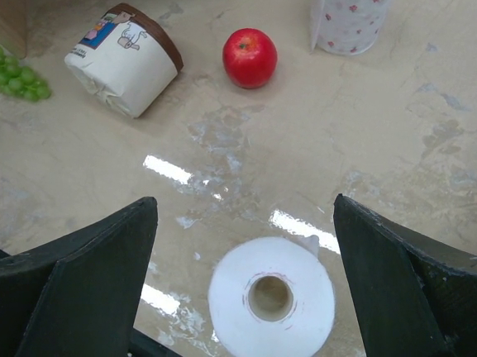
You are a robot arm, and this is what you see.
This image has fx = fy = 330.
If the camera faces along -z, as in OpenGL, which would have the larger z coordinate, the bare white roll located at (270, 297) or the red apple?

the bare white roll

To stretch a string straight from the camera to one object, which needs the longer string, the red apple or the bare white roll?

the red apple

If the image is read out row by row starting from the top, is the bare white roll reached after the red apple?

yes

